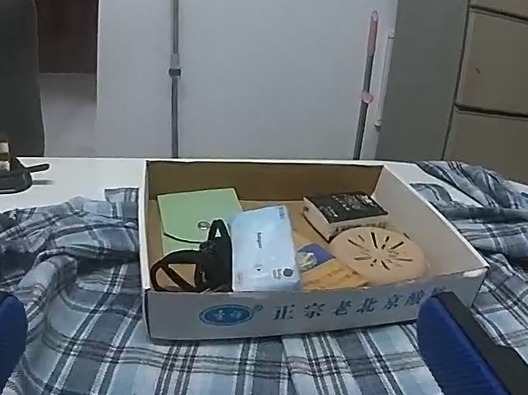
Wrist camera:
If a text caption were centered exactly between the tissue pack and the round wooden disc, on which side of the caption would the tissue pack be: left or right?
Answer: Left
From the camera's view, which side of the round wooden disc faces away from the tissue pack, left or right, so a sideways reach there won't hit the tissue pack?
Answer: Right
